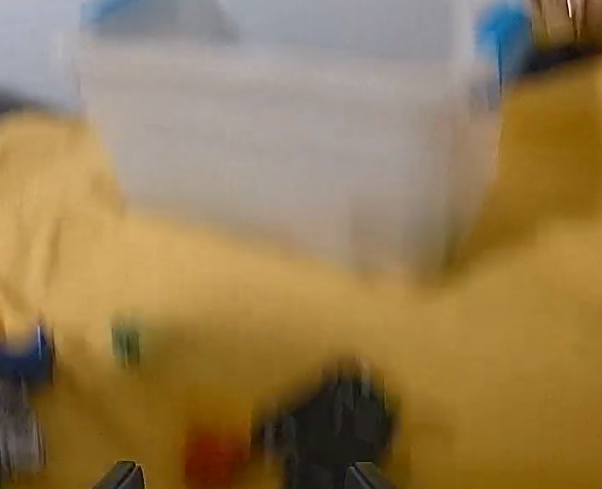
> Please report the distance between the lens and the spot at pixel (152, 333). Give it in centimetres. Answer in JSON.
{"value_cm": 31.7}
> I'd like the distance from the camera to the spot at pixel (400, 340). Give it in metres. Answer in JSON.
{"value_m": 0.329}
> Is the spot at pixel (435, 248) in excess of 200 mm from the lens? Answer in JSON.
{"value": true}
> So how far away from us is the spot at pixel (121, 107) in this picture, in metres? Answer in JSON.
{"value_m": 0.385}
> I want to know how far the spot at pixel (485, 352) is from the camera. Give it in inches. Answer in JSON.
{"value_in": 12.4}
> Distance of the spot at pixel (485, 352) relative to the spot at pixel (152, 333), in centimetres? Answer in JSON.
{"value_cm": 17.3}
